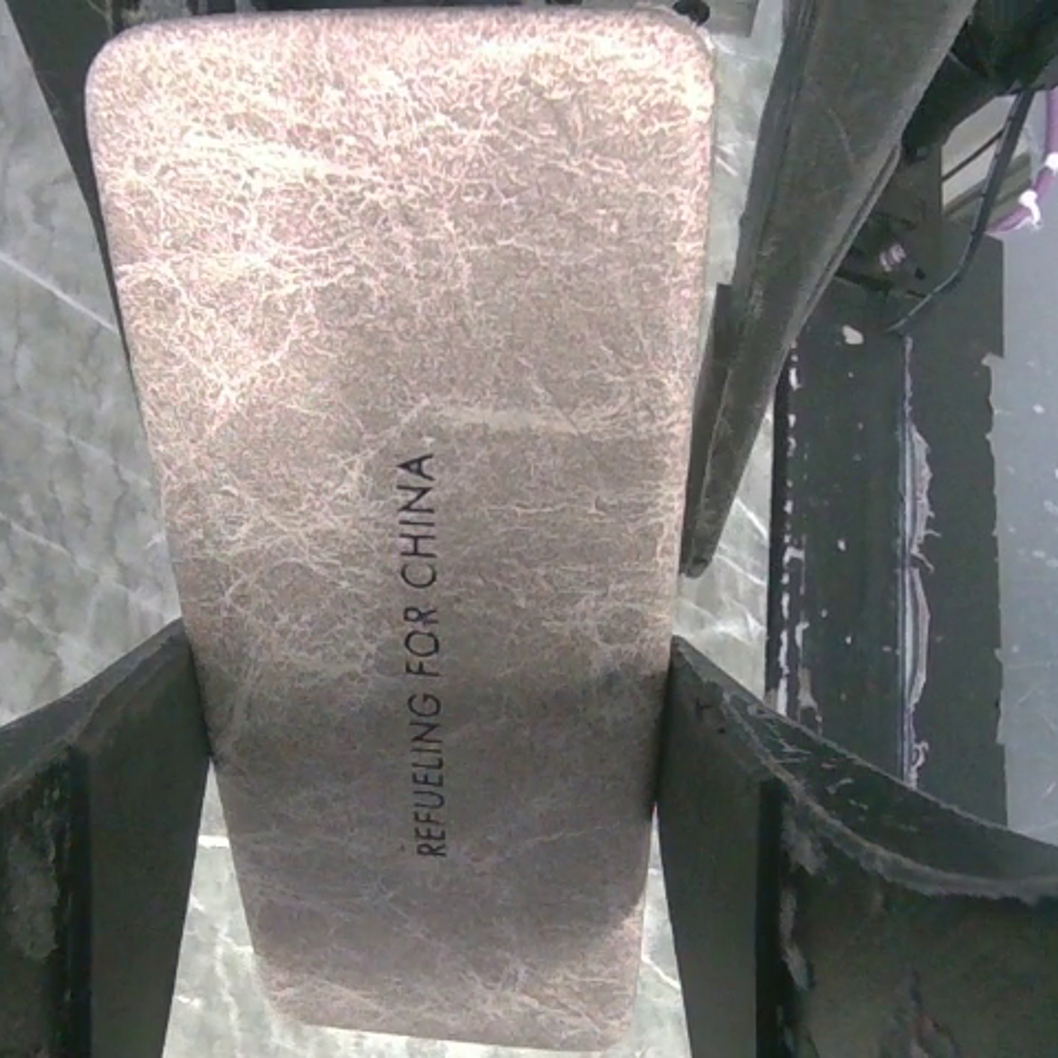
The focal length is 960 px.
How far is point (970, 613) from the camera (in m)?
0.427
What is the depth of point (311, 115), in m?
0.094
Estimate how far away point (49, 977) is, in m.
0.082
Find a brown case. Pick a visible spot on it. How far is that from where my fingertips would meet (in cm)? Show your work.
Where the fingertips would meet: pixel (439, 647), depth: about 14.9 cm
Brown case: pixel (406, 181), depth: about 9.6 cm
Ahead = object depth - fingertip depth = 9.6 - 14.9 = -5.3 cm
Right of the fingertips: about -0.1 cm
Down from the fingertips: about -5.3 cm
Total distance = sqrt(ahead^2 + right^2 + down^2) = sqrt((-5.3)^2 + (-0.1)^2 + (-5.3)^2) = 7.5 cm
